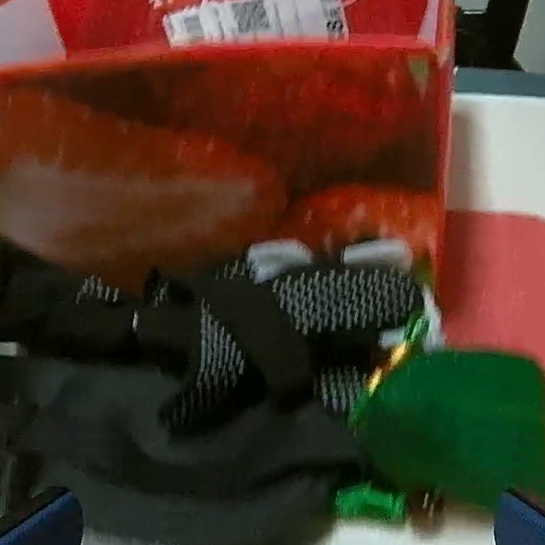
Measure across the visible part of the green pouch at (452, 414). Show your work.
Physical size ≈ 4.8 cm
Endpoints: (452, 348), (452, 502)
Size in pixels = 502 - 348 = 154 px
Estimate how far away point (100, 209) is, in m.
0.258
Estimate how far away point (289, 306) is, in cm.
22.8
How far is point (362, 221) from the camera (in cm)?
23.5
